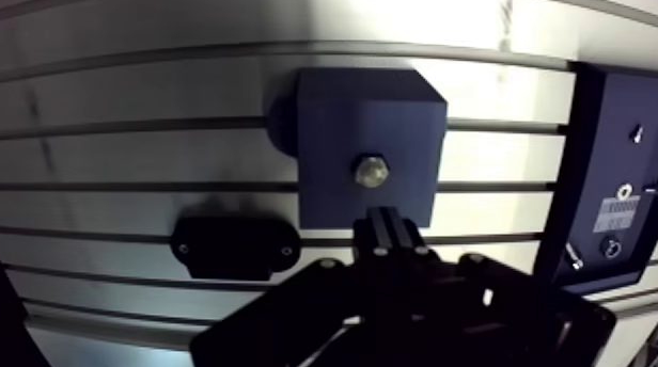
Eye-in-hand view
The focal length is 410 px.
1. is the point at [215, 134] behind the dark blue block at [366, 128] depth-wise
yes
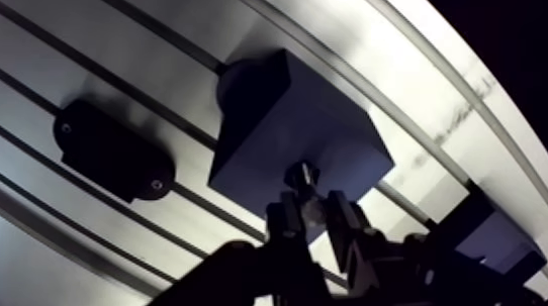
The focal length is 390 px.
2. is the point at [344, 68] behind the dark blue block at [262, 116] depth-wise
yes
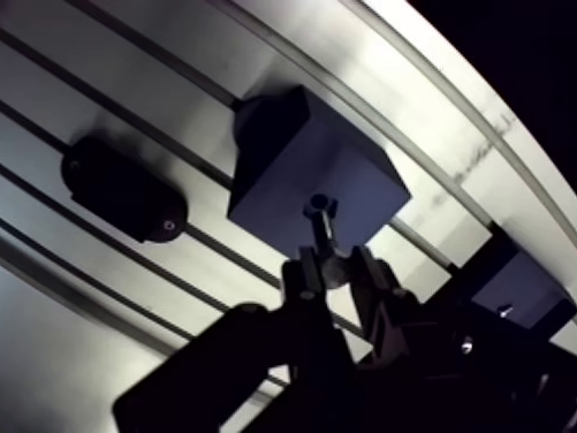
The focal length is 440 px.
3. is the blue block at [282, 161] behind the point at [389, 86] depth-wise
no
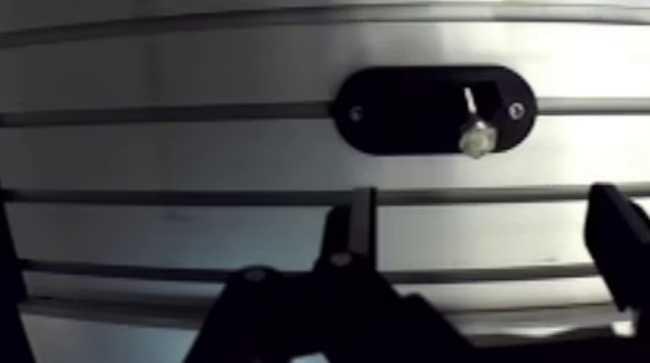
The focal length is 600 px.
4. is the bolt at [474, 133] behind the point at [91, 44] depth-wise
no
